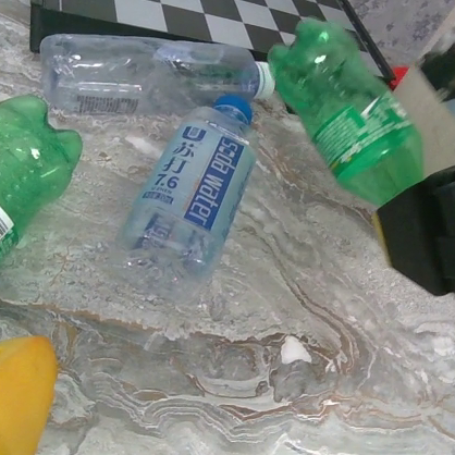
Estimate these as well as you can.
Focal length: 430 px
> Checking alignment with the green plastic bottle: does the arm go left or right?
right
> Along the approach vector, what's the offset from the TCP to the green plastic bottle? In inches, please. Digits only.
7.4
